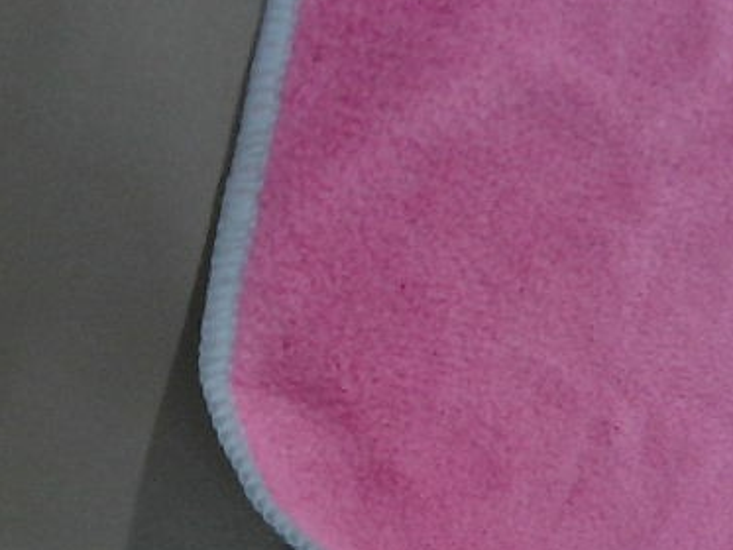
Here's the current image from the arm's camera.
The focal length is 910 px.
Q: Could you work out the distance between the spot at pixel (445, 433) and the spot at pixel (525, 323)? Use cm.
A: About 3.3 centimeters.
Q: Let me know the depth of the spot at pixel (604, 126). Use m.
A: About 0.224 meters.
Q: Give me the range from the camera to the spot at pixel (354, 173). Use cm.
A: About 19.3 centimeters.
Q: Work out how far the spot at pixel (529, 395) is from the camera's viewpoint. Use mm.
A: About 220 millimeters.
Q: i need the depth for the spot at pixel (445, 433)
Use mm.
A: About 210 millimeters.
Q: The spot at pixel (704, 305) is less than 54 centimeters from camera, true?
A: Yep.
